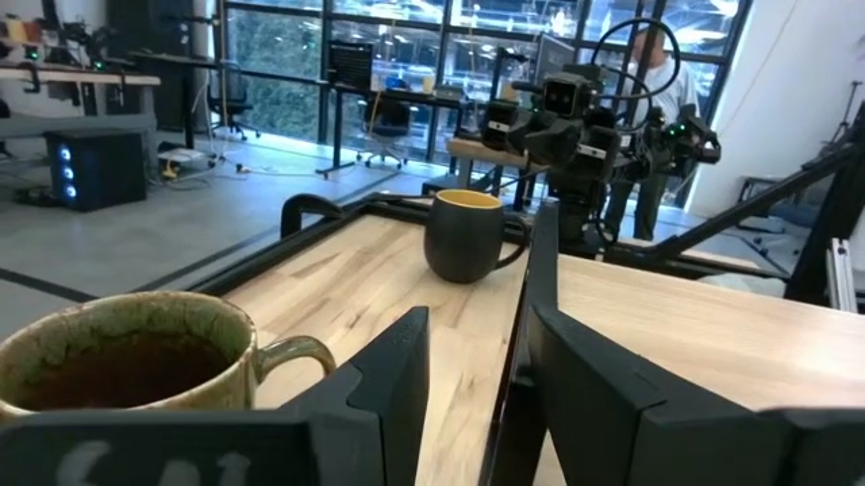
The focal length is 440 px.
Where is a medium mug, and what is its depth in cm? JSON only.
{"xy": [464, 234], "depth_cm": 57.0}
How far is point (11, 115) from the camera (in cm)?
317.8
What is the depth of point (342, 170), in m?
4.830
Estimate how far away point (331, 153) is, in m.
5.149
